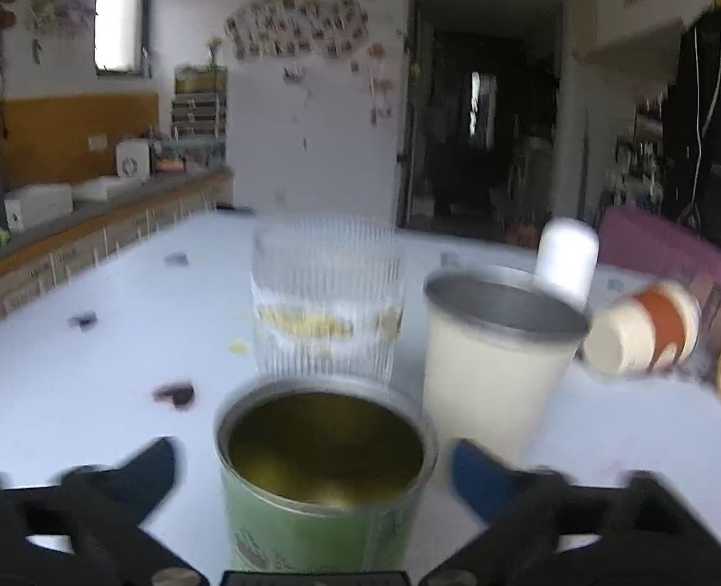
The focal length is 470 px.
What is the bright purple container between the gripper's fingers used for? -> It's green, not purple; its use isn't clear.
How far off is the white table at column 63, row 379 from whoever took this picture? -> I'd say 0.28 m.
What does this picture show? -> A robot gripper's view of several cups and containers on a pale tabletop, with a counter, a wall of small pictures and a dark doorway behind.
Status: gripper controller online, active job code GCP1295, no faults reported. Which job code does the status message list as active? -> The active job code is GCP1295.
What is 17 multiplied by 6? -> 102
